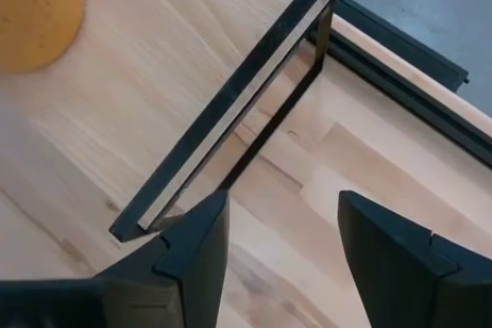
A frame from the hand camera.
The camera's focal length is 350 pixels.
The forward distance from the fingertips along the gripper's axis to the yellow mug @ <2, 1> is 10.0 centimetres.
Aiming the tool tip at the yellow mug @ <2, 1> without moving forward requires 14.6 centimetres to the left and 6.4 centimetres up.
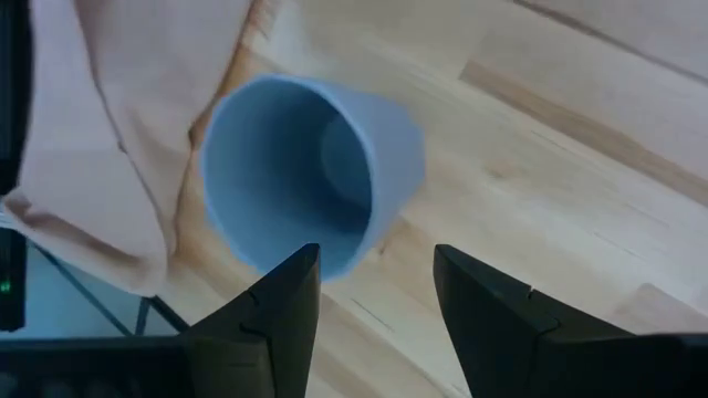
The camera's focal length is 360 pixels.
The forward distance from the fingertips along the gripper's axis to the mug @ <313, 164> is 12.9 centimetres.
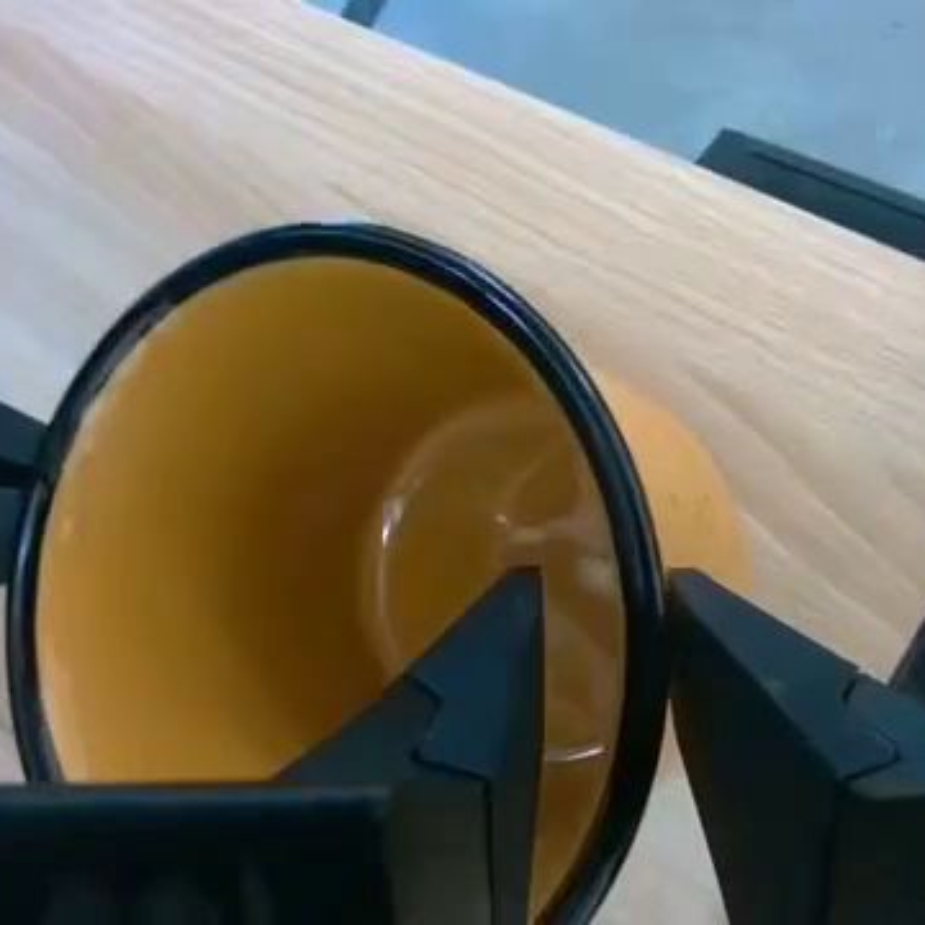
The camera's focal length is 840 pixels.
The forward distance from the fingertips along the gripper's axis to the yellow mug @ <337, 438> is 5.5 centimetres.
